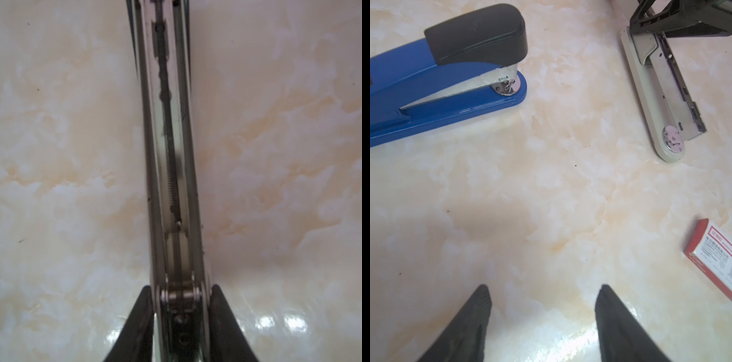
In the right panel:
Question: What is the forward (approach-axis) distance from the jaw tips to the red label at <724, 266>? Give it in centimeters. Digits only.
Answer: 6.8

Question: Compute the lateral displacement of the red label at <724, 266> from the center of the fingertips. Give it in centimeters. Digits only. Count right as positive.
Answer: 16.7

